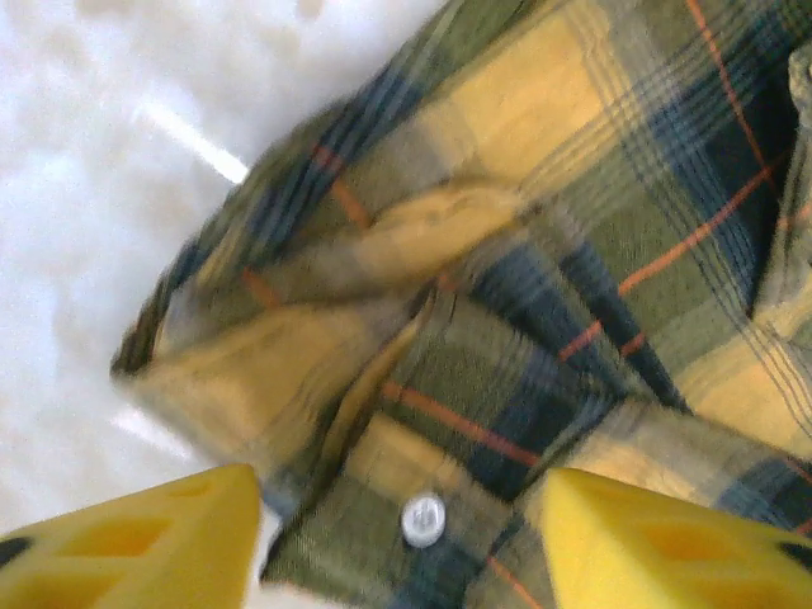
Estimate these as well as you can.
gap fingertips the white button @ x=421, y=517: 0.045 meters
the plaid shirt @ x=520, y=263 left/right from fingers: right by 0.035 meters
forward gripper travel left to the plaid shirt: 0.068 meters
